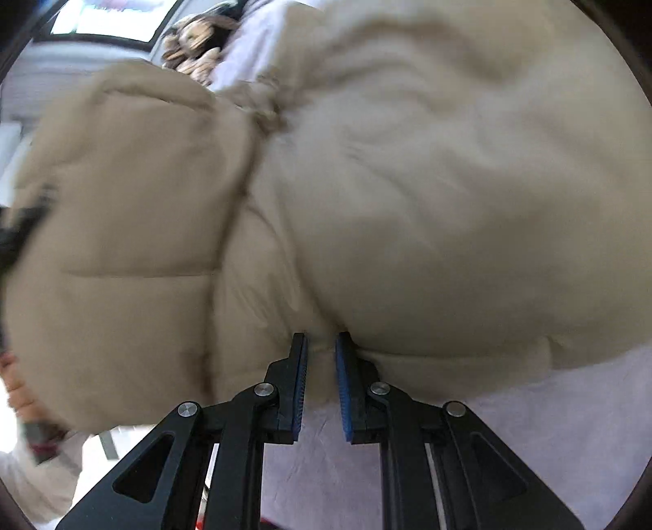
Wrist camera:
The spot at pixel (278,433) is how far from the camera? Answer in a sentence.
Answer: The camera is 6.3 centimeters from the spot at pixel (278,433).
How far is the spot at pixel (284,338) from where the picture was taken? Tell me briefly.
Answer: Somewhere near 13.1 centimeters.
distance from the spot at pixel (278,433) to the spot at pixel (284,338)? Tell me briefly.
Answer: About 7.0 centimeters apart.
